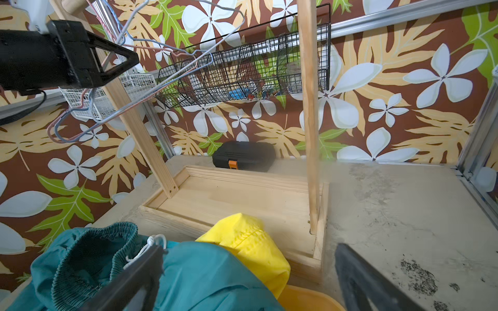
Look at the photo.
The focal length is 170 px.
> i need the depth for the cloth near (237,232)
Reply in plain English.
Estimated at 29.2 cm.
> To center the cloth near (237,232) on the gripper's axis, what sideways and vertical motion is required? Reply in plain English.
Go 1.9 cm left and 15.1 cm down.
